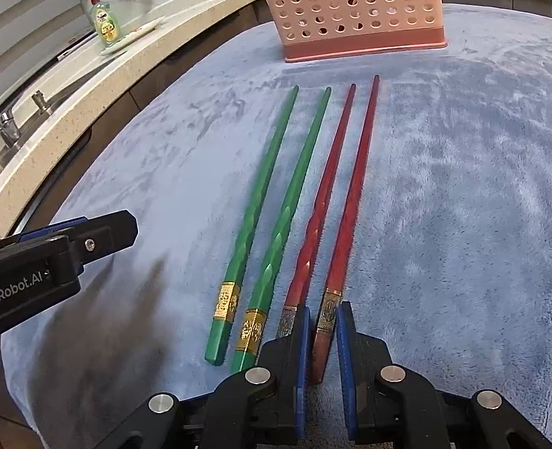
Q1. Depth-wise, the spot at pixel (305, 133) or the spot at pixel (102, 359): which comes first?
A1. The spot at pixel (102, 359).

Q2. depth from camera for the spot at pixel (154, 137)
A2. Around 309 mm.

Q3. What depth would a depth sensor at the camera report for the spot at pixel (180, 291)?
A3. Around 162 mm.

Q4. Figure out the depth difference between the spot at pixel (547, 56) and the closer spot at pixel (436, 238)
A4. Around 71 mm.

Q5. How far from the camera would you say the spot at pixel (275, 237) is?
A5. Around 156 mm.

